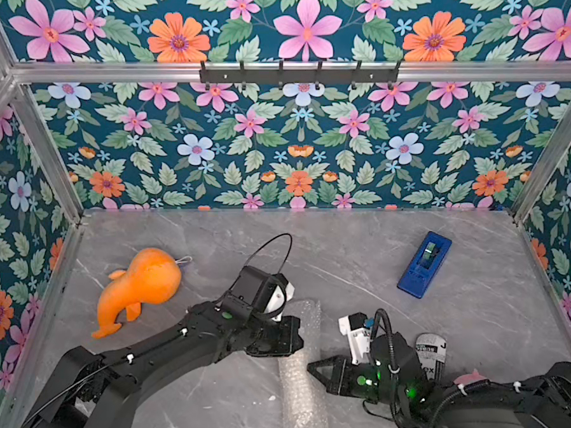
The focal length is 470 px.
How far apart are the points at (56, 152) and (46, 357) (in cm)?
48.3
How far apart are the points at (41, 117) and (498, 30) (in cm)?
97.7
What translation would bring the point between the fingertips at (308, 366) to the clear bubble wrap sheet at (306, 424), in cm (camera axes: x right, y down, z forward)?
-0.7, 8.6, -6.2
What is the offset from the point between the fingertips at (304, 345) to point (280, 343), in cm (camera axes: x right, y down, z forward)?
-4.7, -2.1, -8.9
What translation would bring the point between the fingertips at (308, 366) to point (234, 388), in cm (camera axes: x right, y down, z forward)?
-14.3, 5.6, 5.0
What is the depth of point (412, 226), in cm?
120.9
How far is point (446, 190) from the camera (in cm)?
121.6
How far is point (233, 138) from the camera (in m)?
1.095
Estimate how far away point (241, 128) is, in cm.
107.9
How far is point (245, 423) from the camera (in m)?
0.882
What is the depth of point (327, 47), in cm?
92.5
